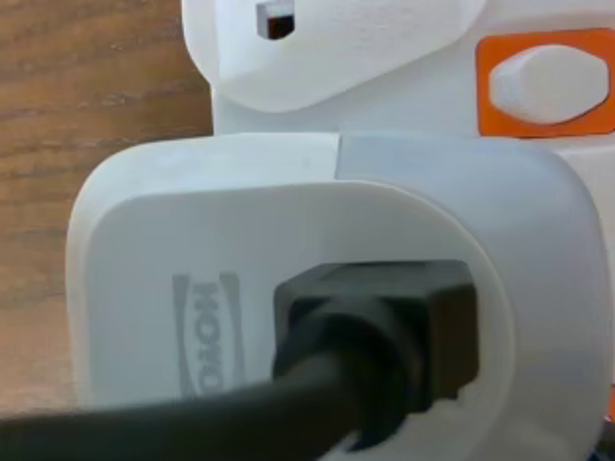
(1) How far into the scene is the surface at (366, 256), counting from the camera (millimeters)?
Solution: 72
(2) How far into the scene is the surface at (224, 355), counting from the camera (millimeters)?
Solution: 76
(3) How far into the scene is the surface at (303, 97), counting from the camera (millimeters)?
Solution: 103
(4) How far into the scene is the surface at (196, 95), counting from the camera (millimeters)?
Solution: 135
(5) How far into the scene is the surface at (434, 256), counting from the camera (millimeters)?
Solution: 70
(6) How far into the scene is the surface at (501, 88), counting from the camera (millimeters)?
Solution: 101
